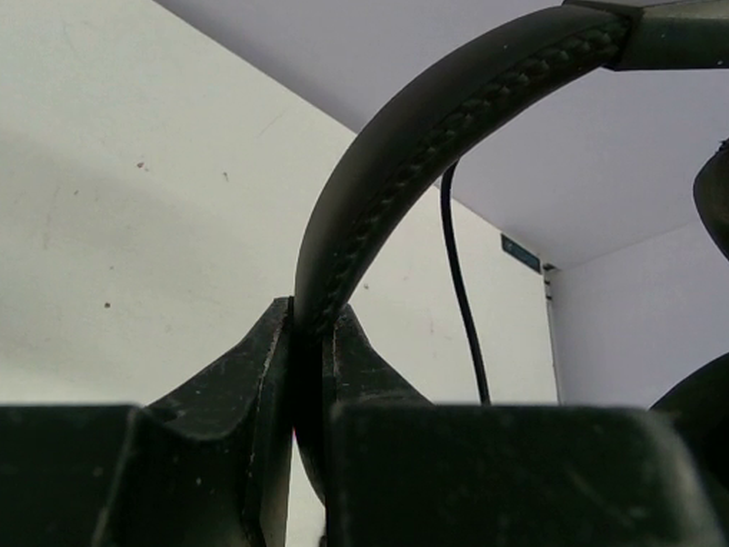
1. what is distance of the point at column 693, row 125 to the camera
roughly 71.1 centimeters
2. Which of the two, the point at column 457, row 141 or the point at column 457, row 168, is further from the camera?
the point at column 457, row 168
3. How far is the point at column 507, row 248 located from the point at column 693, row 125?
roughly 30.8 centimeters
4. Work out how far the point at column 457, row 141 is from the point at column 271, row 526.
roughly 6.9 centimeters
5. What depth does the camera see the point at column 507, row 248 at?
roughly 91.3 centimeters
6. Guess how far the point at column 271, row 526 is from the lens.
roughly 8.6 centimeters
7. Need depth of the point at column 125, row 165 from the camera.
roughly 50.1 centimeters
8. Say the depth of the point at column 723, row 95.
roughly 66.9 centimeters
